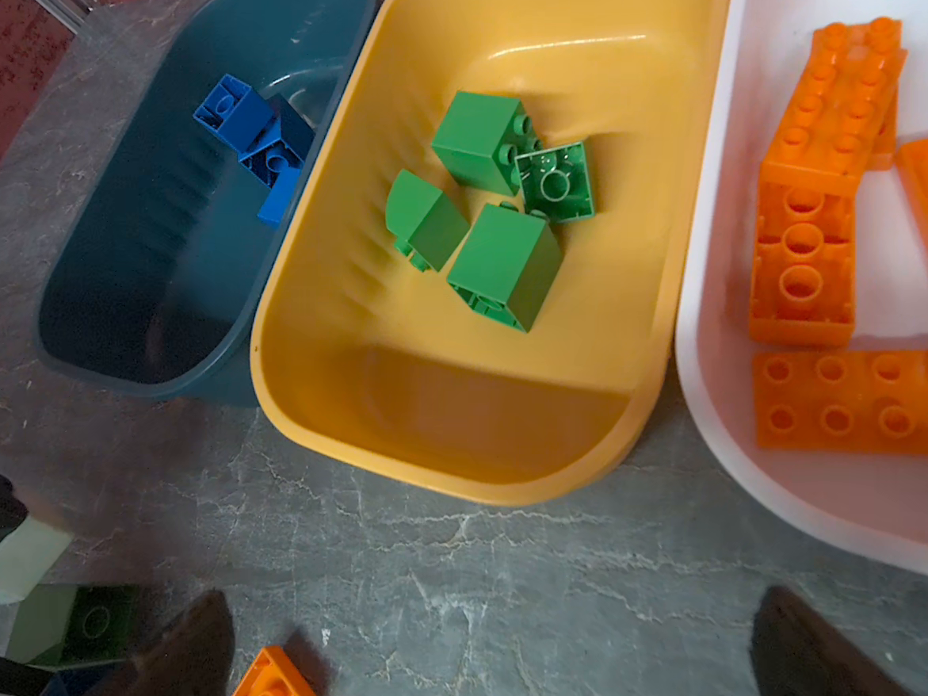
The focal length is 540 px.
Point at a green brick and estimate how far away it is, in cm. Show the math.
Location: (506, 265)
Edge pixels: (463, 244), (550, 284)
Apparent span = sqrt((550 - 463)^2 + (284 - 244)^2) = 96 px
Actual span: about 4.2 cm
Depth = focal length * actual span / apparent span = 540 * 4.2 / 96 = 23.6 cm
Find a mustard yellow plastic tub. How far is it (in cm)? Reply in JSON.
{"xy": [565, 8], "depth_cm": 27.9}
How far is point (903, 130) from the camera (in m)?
0.212
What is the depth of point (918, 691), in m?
0.157
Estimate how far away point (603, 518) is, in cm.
20.7
